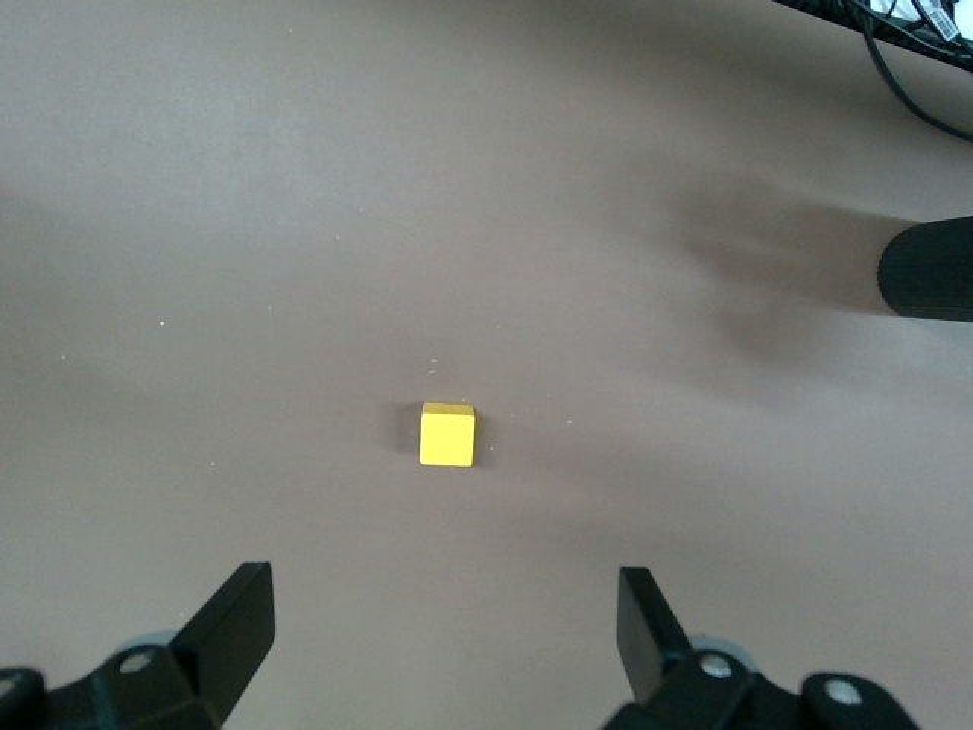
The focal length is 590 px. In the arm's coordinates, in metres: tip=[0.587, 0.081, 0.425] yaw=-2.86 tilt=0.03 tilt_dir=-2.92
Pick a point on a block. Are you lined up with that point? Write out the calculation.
Block: at (449, 435)
Spot straight below the gripper: (461, 376)
Error right in the picture ≈ -0.011 m
Error up in the picture ≈ -0.049 m
Picture right, in the arm's axes = (cos(yaw), sin(yaw)) = (cos(-2.86), sin(-2.86)) = (-0.961, -0.278)
Picture up, in the arm's axes = (-sin(yaw), cos(yaw)) = (0.278, -0.961)
Move = error right × picture right + error up × picture up = -0.011 × (-0.961, -0.278) + (-0.049) × (0.278, -0.961) = (-0.003, 0.050) m
Goal = tip + move = (0.587, 0.081) + (-0.003, 0.050) = (0.584, 0.131) m
Length of the move = √((-0.003)² + 0.050²) = 0.050 m
Lined up (within 0.02 m)? 0.050 ≥ 0.02, so no
